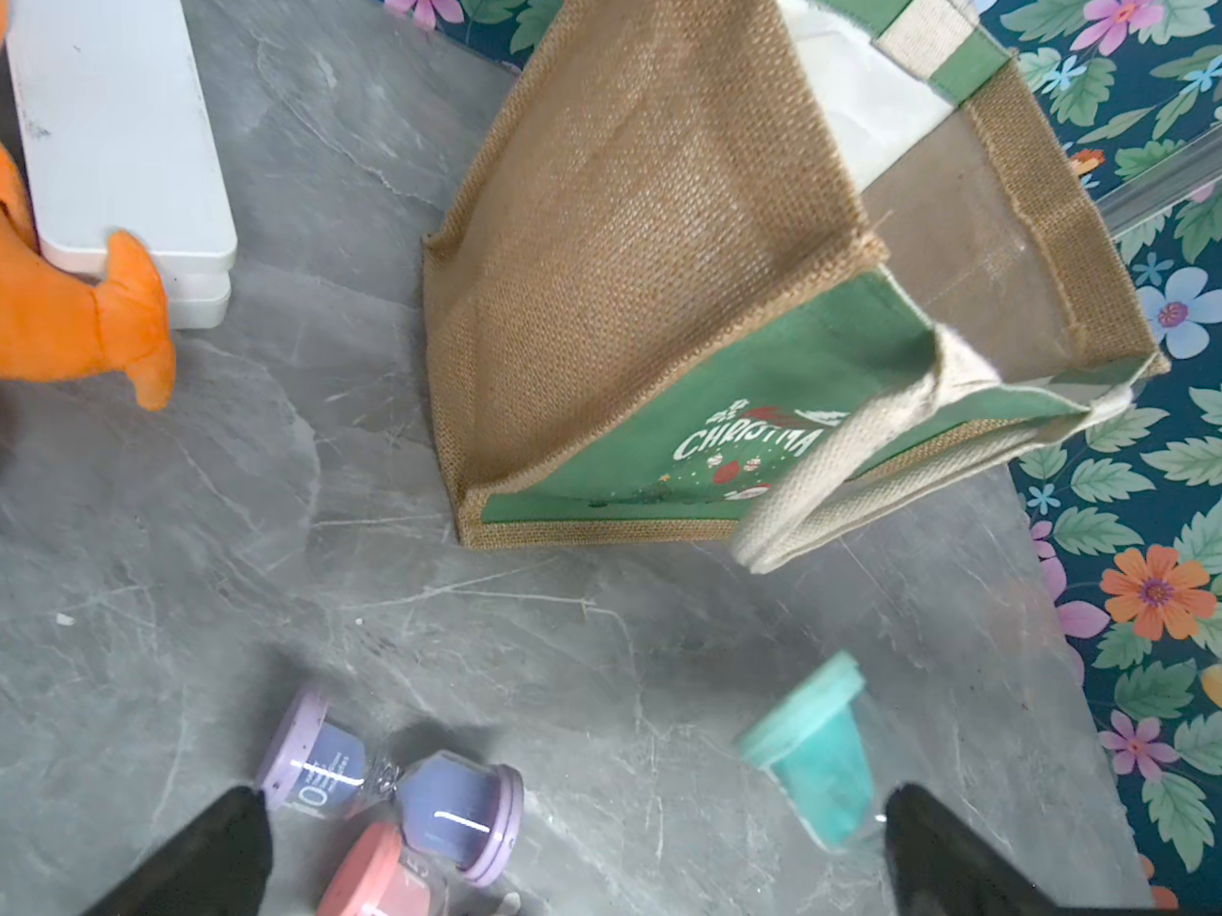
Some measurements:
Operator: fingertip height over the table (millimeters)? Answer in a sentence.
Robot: The drop is 213 millimetres.
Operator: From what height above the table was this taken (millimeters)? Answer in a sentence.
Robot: It's 305 millimetres up.
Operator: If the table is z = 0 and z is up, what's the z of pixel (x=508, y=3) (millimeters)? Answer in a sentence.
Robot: It's 27 millimetres up.
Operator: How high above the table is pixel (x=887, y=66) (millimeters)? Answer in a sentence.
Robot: Its height is 202 millimetres.
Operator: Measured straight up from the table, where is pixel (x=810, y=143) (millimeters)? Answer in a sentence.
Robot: Its height is 237 millimetres.
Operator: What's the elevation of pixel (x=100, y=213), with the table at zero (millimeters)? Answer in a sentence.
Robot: It's 55 millimetres up.
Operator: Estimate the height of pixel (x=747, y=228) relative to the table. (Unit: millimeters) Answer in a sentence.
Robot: Its height is 213 millimetres.
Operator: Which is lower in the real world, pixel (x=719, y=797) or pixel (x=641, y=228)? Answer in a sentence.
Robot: Pixel (x=719, y=797) is lower.
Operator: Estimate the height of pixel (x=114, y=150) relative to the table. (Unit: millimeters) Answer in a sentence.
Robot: It's 55 millimetres up.
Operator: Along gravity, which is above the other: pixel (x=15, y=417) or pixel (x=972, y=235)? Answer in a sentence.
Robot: It's pixel (x=972, y=235).
